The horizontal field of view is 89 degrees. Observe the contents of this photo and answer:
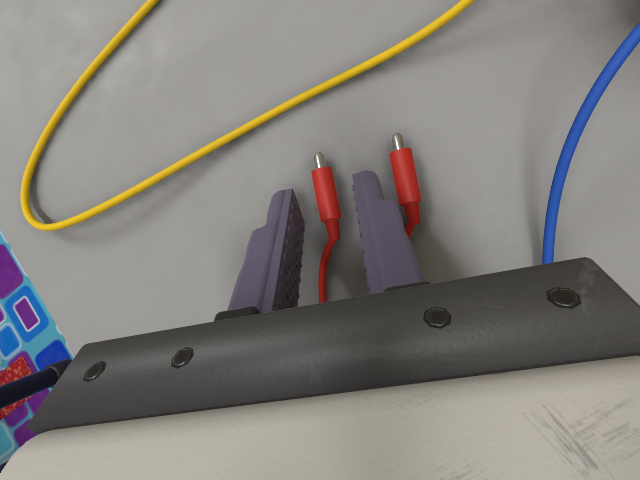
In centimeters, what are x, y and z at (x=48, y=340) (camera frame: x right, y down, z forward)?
(-99.2, 36.7, 118.9)

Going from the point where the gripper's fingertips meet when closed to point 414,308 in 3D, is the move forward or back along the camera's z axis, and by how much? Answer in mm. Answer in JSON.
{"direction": "back", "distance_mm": 91}

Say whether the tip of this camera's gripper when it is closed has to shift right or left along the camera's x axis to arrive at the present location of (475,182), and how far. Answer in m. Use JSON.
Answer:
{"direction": "right", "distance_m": 0.072}

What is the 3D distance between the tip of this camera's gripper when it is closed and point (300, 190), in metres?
0.026

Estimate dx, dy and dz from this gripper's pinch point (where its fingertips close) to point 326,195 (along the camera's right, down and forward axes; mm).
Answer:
(0, -3, 7)

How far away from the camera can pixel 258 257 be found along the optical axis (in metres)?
0.110

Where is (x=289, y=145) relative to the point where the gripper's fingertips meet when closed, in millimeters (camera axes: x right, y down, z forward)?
(-20, -32, 23)

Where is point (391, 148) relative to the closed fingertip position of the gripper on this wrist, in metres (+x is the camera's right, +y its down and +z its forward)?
(0.033, -0.028, 0.014)

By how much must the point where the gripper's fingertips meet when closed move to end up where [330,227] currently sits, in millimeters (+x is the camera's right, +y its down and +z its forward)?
(2, 13, 9)

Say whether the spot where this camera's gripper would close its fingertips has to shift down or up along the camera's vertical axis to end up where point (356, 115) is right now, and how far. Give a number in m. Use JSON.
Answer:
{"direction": "up", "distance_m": 0.046}

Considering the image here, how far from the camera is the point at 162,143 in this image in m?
0.187

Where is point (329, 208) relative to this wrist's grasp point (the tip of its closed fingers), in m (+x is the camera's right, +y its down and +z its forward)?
(0.001, 0.004, 0.007)

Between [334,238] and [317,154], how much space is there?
0.043 meters

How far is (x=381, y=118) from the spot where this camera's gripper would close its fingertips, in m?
0.054

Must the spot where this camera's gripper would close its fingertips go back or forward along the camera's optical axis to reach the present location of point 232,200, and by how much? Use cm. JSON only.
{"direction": "forward", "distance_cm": 2.7}

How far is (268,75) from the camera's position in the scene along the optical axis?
17.7 cm

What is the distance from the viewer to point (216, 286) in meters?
0.179

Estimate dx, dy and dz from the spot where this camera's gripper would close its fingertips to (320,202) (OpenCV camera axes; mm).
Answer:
(-3, 0, 9)
